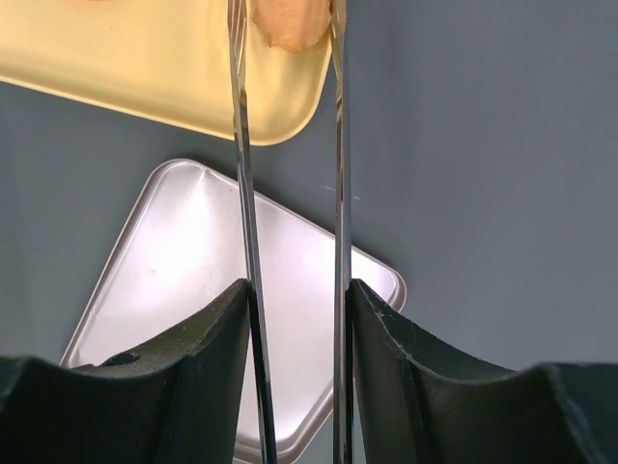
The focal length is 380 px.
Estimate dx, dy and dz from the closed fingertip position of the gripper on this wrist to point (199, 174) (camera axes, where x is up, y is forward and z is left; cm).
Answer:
(5.8, 8.4, 6.4)

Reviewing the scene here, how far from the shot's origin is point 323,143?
9.34 inches

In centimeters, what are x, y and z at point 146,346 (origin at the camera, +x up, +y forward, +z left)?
(-2.4, 8.2, 3.5)

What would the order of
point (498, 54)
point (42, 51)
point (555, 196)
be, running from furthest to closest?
1. point (555, 196)
2. point (498, 54)
3. point (42, 51)

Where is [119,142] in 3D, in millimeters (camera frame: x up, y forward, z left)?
(55, 224, 113)

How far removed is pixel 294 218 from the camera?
0.813ft

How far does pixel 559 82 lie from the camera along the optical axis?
0.242 m

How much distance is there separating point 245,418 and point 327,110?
0.763ft

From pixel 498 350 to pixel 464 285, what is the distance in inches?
2.65

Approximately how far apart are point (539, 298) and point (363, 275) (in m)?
0.141

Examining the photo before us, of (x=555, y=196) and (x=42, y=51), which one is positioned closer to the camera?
(x=42, y=51)

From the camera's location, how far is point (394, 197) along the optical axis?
25.2cm

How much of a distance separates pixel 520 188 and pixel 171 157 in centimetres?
23.3

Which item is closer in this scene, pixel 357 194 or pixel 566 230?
pixel 357 194

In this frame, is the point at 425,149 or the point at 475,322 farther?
the point at 475,322

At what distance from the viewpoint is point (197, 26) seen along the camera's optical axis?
21.1 centimetres

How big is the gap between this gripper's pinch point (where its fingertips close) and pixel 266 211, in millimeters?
104

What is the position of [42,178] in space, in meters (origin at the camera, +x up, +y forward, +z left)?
(0.034, 0.226, 0.161)

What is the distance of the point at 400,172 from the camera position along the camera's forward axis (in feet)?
0.812

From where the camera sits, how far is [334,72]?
0.738 feet

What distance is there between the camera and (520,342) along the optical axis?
297 millimetres

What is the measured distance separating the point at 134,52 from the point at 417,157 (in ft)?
0.591

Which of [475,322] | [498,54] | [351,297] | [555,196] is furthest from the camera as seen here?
[475,322]

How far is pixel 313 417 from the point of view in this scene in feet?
0.974

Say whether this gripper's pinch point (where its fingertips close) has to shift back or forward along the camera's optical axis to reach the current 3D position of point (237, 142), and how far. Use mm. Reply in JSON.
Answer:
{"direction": "forward", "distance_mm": 79}

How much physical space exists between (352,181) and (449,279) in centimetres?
10.4

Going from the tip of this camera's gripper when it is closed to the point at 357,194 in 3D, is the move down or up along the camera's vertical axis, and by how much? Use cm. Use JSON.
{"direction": "up", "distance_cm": 4.7}
